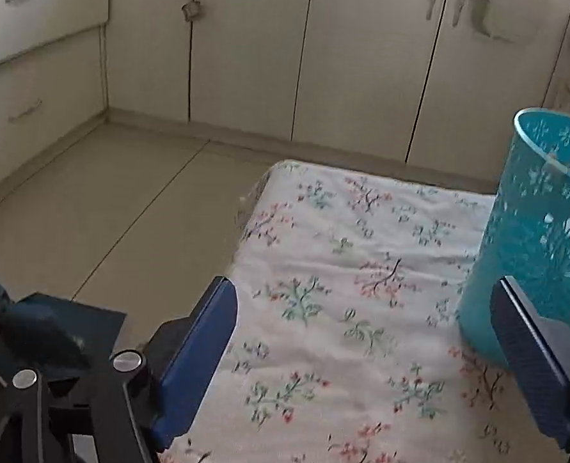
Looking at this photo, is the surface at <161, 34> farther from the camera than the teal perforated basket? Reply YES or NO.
YES.
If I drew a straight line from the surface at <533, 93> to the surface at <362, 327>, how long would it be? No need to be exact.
103 centimetres.
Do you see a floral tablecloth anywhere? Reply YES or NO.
YES.
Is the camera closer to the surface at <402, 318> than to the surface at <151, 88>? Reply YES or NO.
YES.
